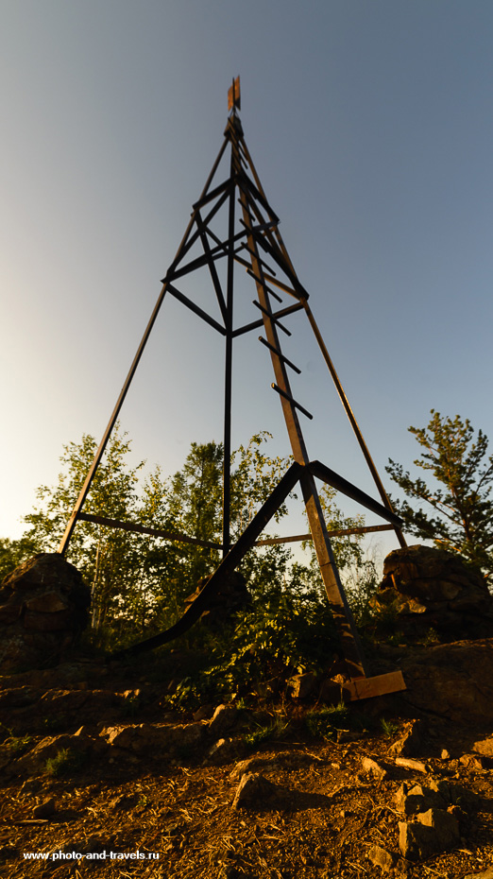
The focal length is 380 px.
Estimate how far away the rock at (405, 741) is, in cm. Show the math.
Endpoints: (419, 720), (393, 756)
Actual size: about 36.2 cm
Apparent size = sqrt((419 - 393)^2 + (756 - 720)^2) = 44 px
Distance = focal length * actual size / apparent size = 380 * 36.2 / 44 = 312.6 cm
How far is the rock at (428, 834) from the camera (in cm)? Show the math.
Endpoints: (398, 834), (459, 834)
Actual size: about 32.2 cm
Apparent size = 459 - 398 = 61 px
Distance = focal length * actual size / apparent size = 380 * 32.2 / 61 = 200.6 cm
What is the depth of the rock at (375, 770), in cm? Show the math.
Endpoints: (361, 760), (386, 776)
Actual size: about 22.0 cm
Apparent size = sqrt((386 - 361)^2 + (776 - 760)^2) = 30 px
Distance = focal length * actual size / apparent size = 380 * 22.0 / 30 = 278.7 cm
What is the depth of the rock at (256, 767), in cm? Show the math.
Endpoints: (229, 774), (278, 762)
Actual size: about 38.8 cm
Apparent size = sqrt((278 - 229)^2 + (774 - 762)^2) = 50 px
Distance = focal length * actual size / apparent size = 380 * 38.8 / 50 = 294.9 cm
